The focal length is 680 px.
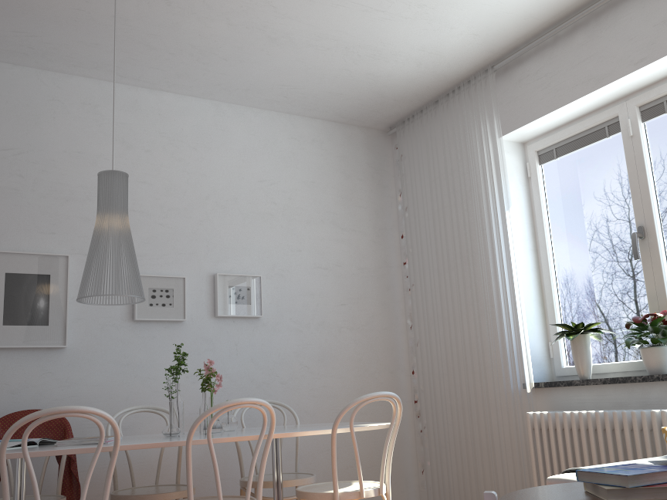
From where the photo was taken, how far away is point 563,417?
137 inches

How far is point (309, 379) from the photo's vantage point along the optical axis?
4515mm

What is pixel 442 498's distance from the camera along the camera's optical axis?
445cm

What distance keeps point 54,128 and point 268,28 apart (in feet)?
4.62

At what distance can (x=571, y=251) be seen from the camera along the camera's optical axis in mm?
4100

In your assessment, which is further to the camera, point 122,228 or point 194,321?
point 194,321

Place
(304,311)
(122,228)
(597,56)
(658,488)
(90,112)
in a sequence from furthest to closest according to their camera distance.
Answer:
(304,311) > (90,112) > (597,56) > (122,228) > (658,488)

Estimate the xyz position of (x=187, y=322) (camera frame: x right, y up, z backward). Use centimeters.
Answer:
(-90, -45, -417)

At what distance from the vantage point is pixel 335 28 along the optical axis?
12.5 ft

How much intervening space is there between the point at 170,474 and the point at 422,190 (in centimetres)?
248

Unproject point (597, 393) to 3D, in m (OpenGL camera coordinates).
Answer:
(1.36, -0.75, -3.58)

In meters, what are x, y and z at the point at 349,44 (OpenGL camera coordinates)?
(0.09, 1.19, -3.98)

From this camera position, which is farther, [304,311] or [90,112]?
[304,311]

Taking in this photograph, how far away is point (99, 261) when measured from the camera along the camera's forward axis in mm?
3099

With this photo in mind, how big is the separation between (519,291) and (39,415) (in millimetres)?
2719

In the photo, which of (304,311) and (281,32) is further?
(304,311)

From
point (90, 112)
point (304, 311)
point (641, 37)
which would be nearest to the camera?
point (641, 37)

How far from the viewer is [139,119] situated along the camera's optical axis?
4289 millimetres

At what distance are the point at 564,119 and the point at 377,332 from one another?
189cm

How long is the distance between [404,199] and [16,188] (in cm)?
258

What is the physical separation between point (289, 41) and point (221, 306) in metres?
1.65

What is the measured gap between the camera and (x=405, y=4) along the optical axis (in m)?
3.61

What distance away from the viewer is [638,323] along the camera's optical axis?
11.3 ft
